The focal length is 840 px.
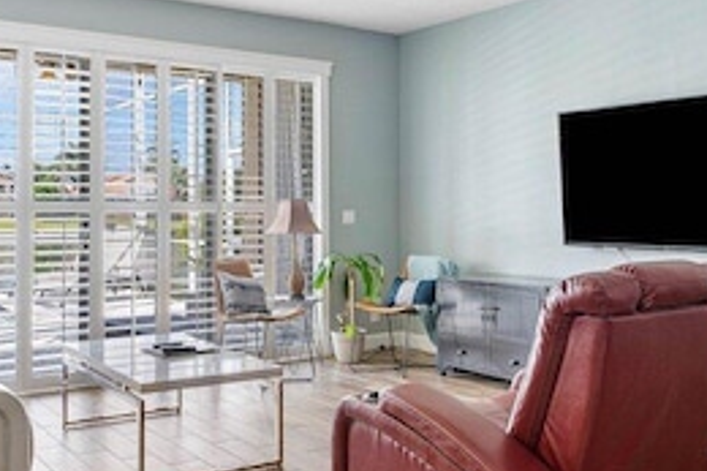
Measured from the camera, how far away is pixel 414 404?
2296mm

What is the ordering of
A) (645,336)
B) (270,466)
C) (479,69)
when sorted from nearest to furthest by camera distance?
1. (645,336)
2. (270,466)
3. (479,69)

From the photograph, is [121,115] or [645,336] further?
[121,115]

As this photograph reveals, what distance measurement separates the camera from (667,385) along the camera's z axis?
214 centimetres

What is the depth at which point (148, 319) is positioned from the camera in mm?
5952

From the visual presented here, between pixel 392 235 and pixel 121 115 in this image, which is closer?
pixel 121 115

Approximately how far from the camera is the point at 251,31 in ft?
21.3

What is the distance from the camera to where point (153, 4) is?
602cm

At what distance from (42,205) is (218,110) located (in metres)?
1.51

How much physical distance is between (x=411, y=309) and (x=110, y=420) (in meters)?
2.59

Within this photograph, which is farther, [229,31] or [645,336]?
[229,31]

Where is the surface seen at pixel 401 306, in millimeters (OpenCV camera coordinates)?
(367, 553, 6507)

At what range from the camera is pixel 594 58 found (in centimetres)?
565

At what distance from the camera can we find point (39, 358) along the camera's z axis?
18.1 ft

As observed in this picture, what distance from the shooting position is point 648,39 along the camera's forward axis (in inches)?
210

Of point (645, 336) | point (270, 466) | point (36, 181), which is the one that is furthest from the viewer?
point (36, 181)

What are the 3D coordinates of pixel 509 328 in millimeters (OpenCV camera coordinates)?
(1049, 626, 5647)

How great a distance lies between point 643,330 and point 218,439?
2.70 meters

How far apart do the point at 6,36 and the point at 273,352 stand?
293 cm

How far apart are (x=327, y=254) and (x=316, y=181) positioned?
0.60m

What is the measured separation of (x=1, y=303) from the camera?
5.40 m

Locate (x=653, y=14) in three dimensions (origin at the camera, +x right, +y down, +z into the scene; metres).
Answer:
(1.87, -1.36, 5.30)

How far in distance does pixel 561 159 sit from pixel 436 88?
62.5 inches
